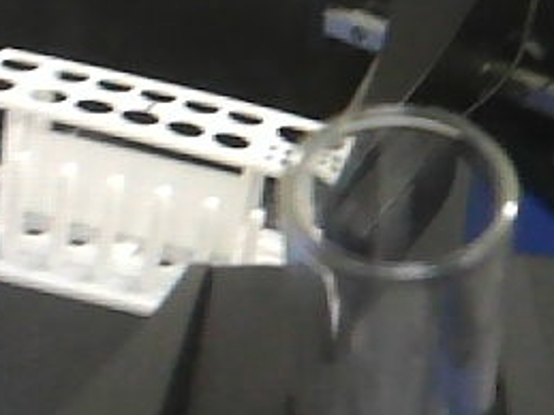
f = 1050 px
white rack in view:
Yes
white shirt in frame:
No
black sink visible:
No
